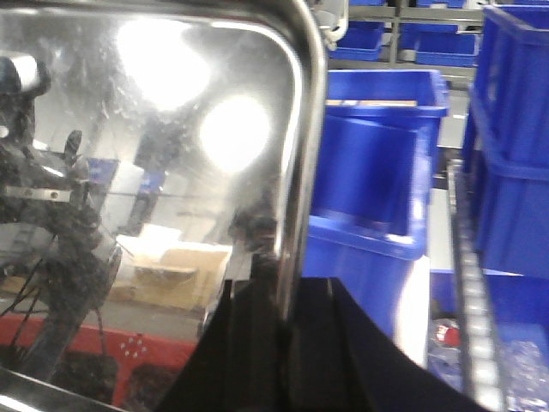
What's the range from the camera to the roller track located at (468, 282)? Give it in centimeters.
62.0 centimeters

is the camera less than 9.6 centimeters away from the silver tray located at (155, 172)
no

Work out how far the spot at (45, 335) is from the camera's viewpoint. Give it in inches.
6.9 inches

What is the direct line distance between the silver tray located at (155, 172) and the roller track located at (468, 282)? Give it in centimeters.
58.0 centimeters

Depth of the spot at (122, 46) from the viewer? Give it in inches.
6.8 inches

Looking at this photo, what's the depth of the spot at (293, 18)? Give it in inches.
5.9 inches

